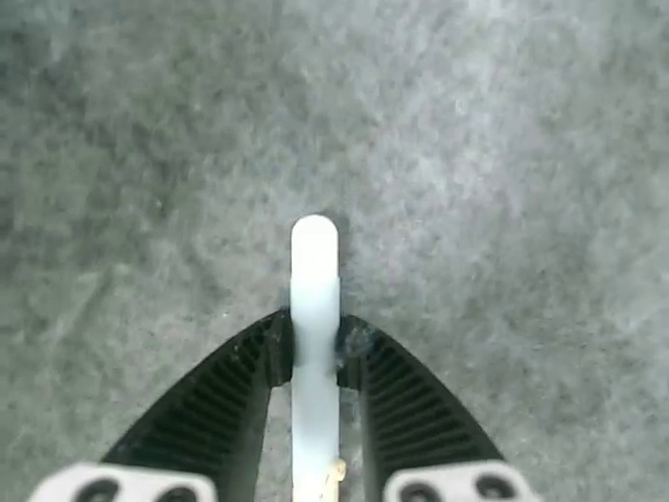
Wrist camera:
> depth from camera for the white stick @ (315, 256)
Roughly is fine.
12 centimetres
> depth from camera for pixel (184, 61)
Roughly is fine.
11 centimetres
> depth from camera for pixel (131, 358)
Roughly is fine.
12 centimetres
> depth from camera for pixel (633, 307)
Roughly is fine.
13 centimetres
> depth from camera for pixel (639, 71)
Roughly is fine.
12 centimetres
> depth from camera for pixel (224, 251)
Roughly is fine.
12 centimetres
